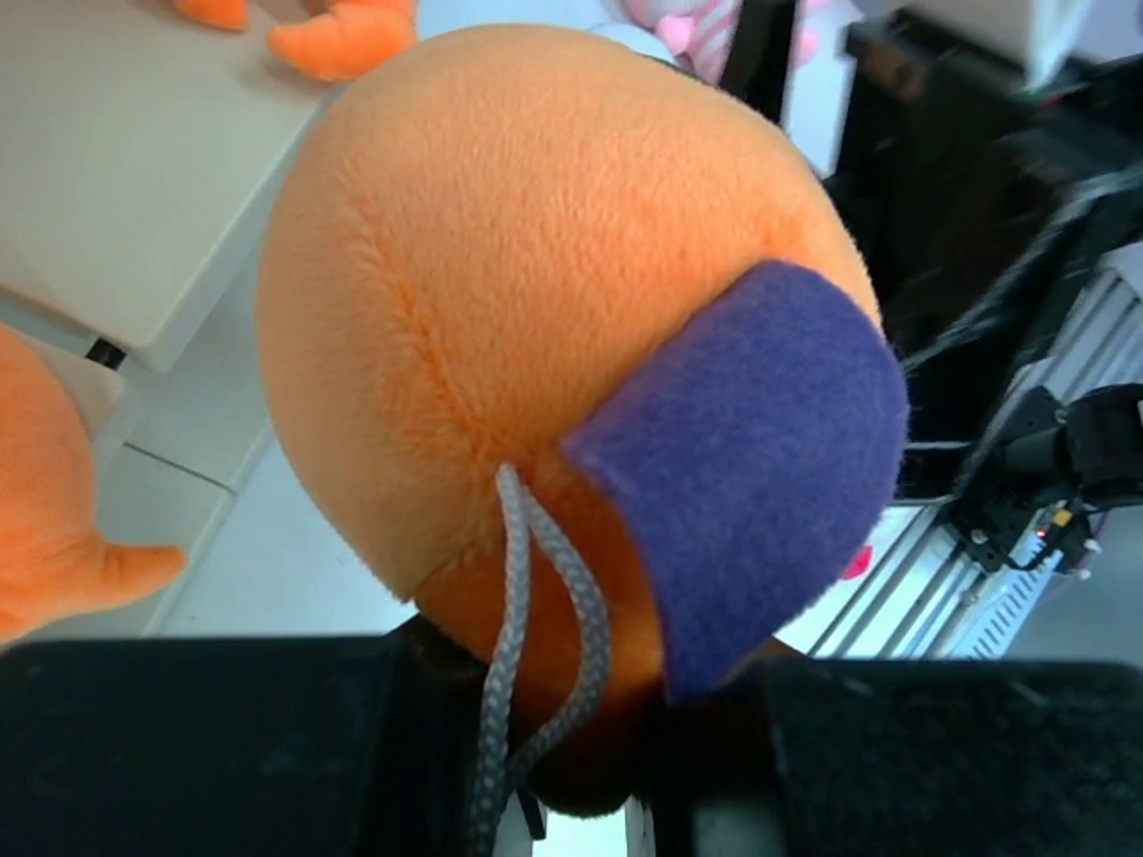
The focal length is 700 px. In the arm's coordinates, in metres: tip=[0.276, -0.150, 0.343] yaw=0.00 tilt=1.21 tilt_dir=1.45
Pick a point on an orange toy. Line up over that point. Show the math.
Orange toy: pixel (347, 40)
Going straight down, the gripper lands at: (585, 519)
Error right in the image ≈ -0.069 m
Error up in the image ≈ 0.176 m
Image right, in the arm's axes = (cos(yaw), sin(yaw)) = (cos(0.00), sin(0.00)) = (1.000, 0.000)
Image up, in the arm's axes = (-sin(yaw), cos(yaw)) = (0.000, 1.000)
Move = error right * image right + error up * image up = -0.069 * (1.000, 0.000) + 0.176 * (0.000, 1.000) = (-0.069, 0.176) m
Goal = tip + move = (0.276, -0.150) + (-0.069, 0.176) = (0.207, 0.026) m
Length of the move = sqrt((-0.069)^2 + 0.176^2) = 0.189 m
Lined up before moving (within 0.02 m)? 0.189 >= 0.02, so no
